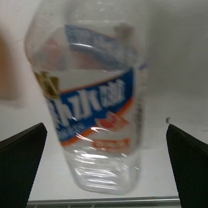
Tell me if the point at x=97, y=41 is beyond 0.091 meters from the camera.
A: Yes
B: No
A: Yes
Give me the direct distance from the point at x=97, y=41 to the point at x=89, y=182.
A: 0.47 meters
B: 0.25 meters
B: 0.25 meters
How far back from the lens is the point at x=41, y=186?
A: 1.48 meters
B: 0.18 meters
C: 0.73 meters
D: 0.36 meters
D: 0.36 meters
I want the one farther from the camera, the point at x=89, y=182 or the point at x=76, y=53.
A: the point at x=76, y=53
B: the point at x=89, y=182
B: the point at x=89, y=182
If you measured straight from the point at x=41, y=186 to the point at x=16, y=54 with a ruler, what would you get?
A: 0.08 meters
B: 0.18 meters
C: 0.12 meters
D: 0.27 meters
D: 0.27 meters
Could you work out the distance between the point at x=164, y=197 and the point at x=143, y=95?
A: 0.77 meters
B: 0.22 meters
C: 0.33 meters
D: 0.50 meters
B: 0.22 meters
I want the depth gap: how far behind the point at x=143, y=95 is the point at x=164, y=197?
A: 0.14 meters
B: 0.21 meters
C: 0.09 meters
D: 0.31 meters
A: 0.14 meters
